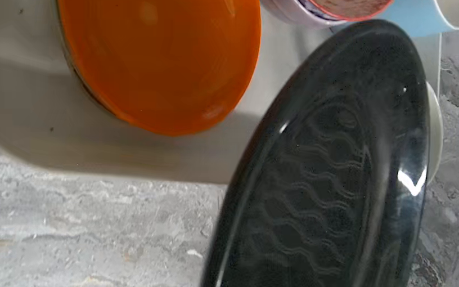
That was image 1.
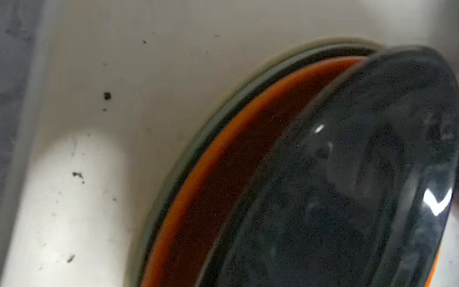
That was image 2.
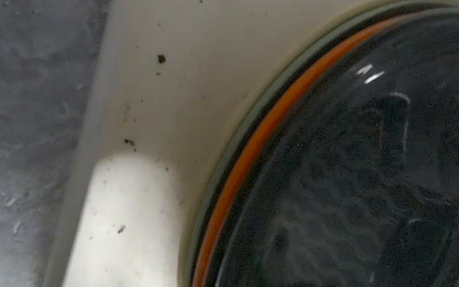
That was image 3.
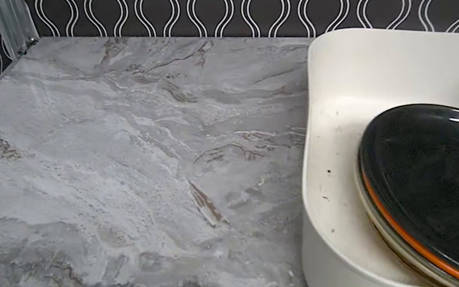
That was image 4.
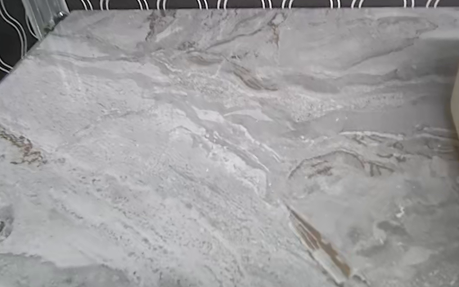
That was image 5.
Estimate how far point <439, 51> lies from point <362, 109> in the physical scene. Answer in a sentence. I get 0.111 m.
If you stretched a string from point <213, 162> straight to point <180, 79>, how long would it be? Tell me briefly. Around 0.106 m, point to point.
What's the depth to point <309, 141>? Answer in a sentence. Its depth is about 0.270 m.
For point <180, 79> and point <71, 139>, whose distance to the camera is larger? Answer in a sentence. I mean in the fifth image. Point <180, 79> is farther.
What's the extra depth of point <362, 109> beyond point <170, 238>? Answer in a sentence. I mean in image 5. Depth difference is 0.074 m.
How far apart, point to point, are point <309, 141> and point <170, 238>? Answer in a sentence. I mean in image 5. That's roughly 0.116 m.
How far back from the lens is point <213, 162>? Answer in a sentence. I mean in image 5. Its depth is about 0.261 m.
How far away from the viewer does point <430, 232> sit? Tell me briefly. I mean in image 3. About 0.166 m from the camera.
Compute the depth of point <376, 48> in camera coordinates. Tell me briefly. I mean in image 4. Depth: 0.370 m.
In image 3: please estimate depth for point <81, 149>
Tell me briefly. Depth: 0.125 m.
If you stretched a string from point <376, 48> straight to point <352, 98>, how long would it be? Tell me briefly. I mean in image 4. Estimated: 0.055 m.
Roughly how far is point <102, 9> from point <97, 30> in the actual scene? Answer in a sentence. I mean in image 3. I'd say 0.007 m.
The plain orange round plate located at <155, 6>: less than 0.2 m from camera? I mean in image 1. no
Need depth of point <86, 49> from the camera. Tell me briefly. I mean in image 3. 0.120 m from the camera.
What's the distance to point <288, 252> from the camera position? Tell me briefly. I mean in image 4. About 0.284 m from the camera.
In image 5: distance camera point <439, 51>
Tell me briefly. 0.343 m from the camera.
